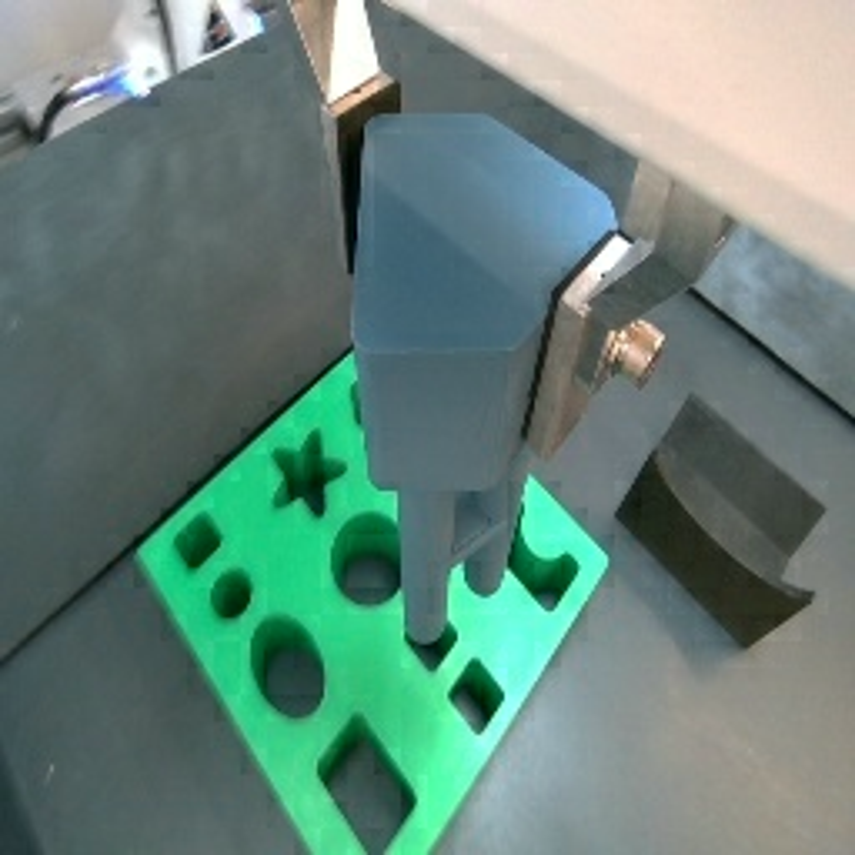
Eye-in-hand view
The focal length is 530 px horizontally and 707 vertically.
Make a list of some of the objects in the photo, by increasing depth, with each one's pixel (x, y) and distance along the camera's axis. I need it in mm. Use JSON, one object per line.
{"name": "green shape sorting board", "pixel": [278, 572], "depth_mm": 343}
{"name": "black curved block", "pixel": [706, 502], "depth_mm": 437}

